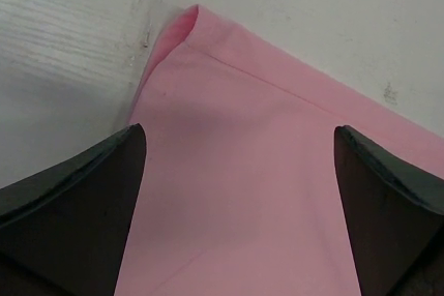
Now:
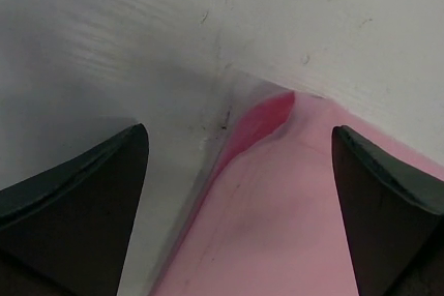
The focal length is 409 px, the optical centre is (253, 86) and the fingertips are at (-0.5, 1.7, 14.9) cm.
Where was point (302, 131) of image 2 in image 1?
[214, 46]
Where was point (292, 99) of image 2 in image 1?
[197, 12]
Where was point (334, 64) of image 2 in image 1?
out of view
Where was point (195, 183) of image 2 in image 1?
[126, 95]
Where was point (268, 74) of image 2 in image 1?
[179, 1]
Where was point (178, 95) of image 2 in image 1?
[103, 20]
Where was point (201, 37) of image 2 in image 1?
out of view
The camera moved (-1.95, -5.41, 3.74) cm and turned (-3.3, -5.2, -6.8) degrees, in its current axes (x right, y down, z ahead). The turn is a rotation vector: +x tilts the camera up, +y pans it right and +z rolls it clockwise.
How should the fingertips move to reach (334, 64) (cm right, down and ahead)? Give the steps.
Match in image 1: out of view, so can't triangulate
Estimated depth: about 19.0 cm
Right of the camera = (x - centre x) * depth / focal length = (334 - 253) * 19.0 / 409 = 3.8 cm
Down from the camera = (y - centre y) * depth / focal length = (64 - 86) * 19.0 / 409 = -1.0 cm
Offset = (right, down, depth) - fingertips = (3.8, -1.0, 19.0) - (-0.5, 1.7, 14.9) = (4.3, -2.7, 4.1) cm
Between the fingers? no
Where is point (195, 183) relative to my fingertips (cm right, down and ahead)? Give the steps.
Match in image 1: (126, 95)
Lens distortion: small
Without the rotation = (126, 95) rotated by (3.3, 5.2, 6.8) degrees = (167, 59)
Disparity in y = 59 - 183 = -124 px
Pixels from centre = 59 - 86 = -27 px
Depth = (focal length * move down - pixels from centre * move ahead) / disparity = (409 * (-5.41) - (-27) * 3.74) / (-124) = (-2212.69 - (-100.98)) / (-124) = -2111.71 / (-124) = 17.0 cm
Right of the camera = (x - centre x) * depth / focal length = (195 - 253) * 17.0 / 409 = -2.4 cm
Down from the camera = (y - centre y) * depth / focal length = (183 - 86) * 17.0 / 409 = 4.0 cm
Offset = (right, down, depth) - fingertips = (-2.4, 4.0, 17.0) - (-0.5, 1.7, 14.9) = (-1.9, 2.3, 2.1) cm
Between the fingers? no
